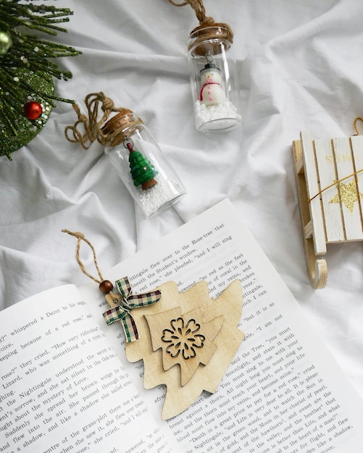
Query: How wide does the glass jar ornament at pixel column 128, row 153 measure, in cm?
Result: Maybe 2.9 centimetres.
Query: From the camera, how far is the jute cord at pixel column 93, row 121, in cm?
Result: Somewhere near 45.4 centimetres.
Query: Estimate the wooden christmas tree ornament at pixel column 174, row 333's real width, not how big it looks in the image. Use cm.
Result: I'd put it at 7.9 centimetres.
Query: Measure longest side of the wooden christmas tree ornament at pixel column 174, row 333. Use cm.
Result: Roughly 12.2 centimetres.
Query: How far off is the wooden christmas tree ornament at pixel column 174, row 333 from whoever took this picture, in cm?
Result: 43.2 centimetres from the camera.
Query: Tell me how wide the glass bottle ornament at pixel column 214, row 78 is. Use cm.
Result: The glass bottle ornament at pixel column 214, row 78: about 2.8 centimetres.
